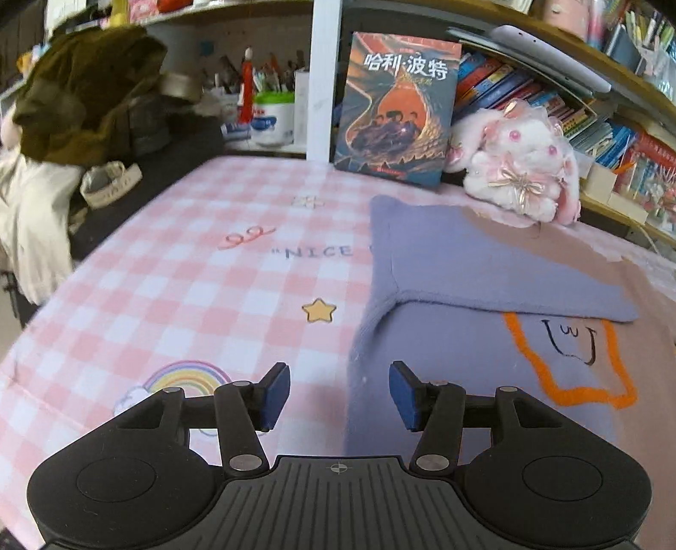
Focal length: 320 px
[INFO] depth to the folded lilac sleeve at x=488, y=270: 0.277 m
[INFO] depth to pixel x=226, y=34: 0.602 m
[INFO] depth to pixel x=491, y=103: 0.459 m
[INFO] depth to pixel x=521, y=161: 0.381 m
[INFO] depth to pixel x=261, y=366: 0.195 m
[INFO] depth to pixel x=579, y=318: 0.241 m
